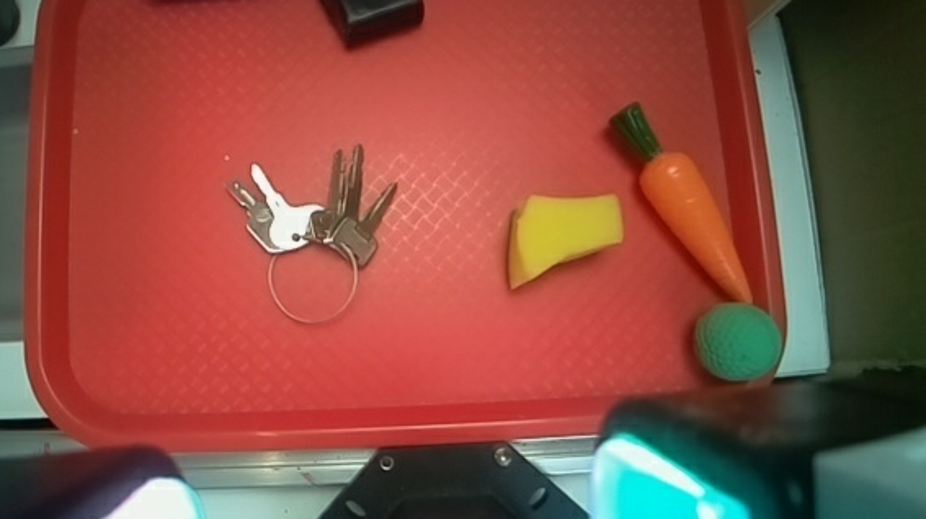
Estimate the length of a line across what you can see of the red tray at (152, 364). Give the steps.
True span ≈ 40.5 cm
Edge pixels: (29, 187), (765, 168)
Span in pixels = √((765 - 29)² + (187 - 168)²) = 736 px
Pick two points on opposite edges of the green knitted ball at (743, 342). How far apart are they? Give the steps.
True span ≈ 4.1 cm
Edge pixels: (694, 342), (781, 342)
Span in pixels = 781 - 694 = 87 px
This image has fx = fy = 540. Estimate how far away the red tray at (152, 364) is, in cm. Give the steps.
Distance from the camera = focal length × true span / span in pixels = 540 × 40.5 / 736 = 29.7 cm
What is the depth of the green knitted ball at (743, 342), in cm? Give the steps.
Distance from the camera = focal length × true span / span in pixels = 540 × 4.1 / 87 = 25.4 cm
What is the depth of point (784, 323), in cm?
28.0
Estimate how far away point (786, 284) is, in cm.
29.9
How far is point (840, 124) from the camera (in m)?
0.28
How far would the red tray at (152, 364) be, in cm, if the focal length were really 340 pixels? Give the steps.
Distance from the camera = focal length × true span / span in pixels = 340 × 40.5 / 736 = 18.7 cm
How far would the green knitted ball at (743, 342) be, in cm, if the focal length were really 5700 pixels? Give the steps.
Distance from the camera = focal length × true span / span in pixels = 5700 × 4.1 / 87 = 268.6 cm
